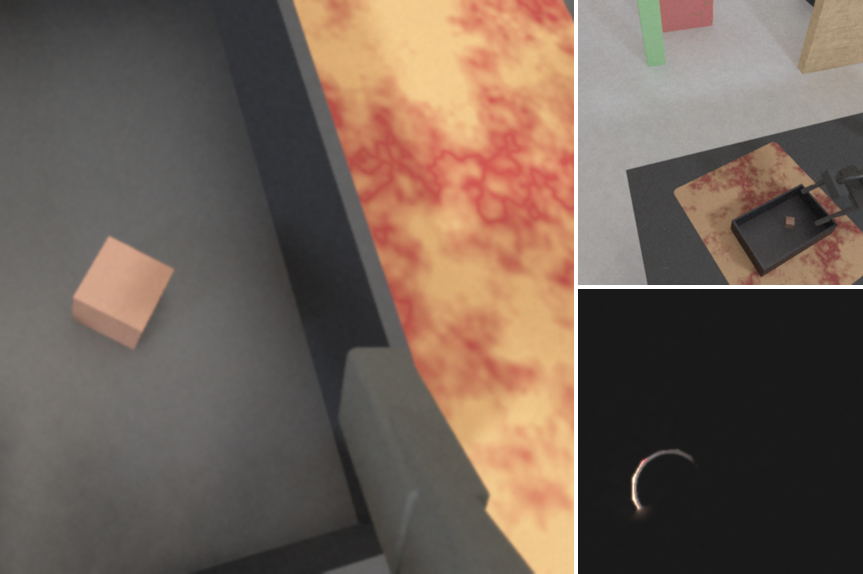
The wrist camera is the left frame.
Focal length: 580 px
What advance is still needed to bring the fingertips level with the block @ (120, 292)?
About 5.8 cm, forward only.
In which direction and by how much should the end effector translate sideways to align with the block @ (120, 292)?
Just about 1.0 cm left.
